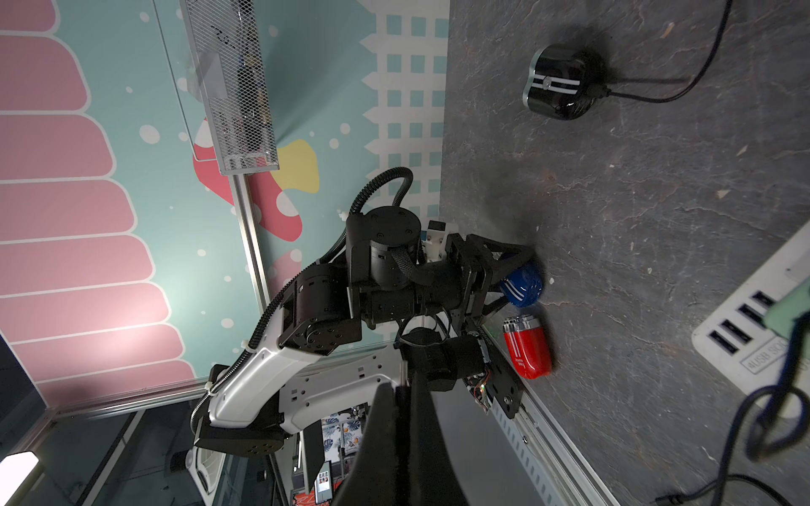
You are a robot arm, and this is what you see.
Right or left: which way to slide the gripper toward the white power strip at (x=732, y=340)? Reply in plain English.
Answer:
For alignment with the white power strip at (x=732, y=340), the direction of travel is right.
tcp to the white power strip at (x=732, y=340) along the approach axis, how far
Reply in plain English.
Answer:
In the pointing direction, the distance still to close between the jaws and the white power strip at (x=732, y=340) is 59 mm.
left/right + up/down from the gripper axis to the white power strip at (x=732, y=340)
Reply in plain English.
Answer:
The alignment correction needed for the white power strip at (x=732, y=340) in the tool frame is 187 mm right and 28 mm down.
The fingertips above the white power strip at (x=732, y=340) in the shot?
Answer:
No.
